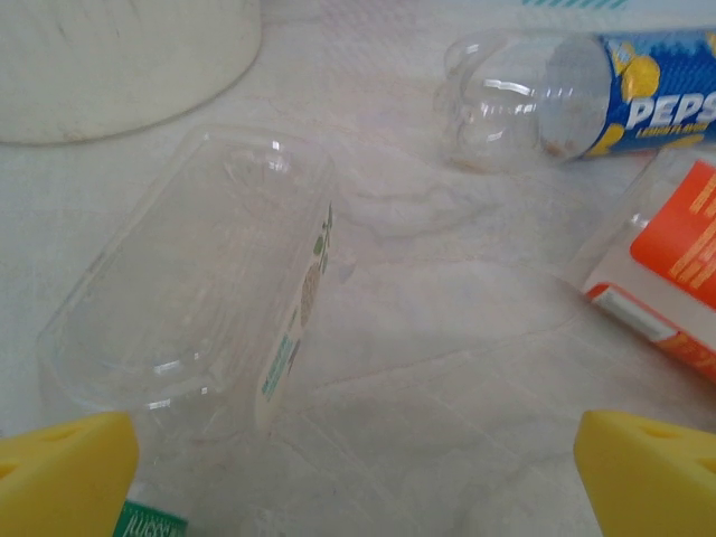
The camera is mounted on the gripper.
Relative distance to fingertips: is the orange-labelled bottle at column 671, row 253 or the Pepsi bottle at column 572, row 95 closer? The orange-labelled bottle
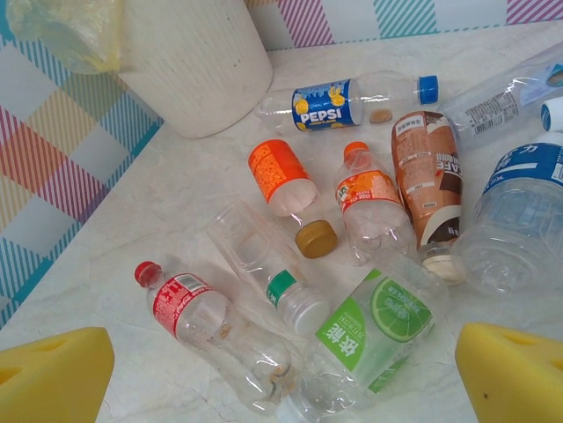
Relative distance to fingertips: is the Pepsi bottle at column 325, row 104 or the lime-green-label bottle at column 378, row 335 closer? The lime-green-label bottle
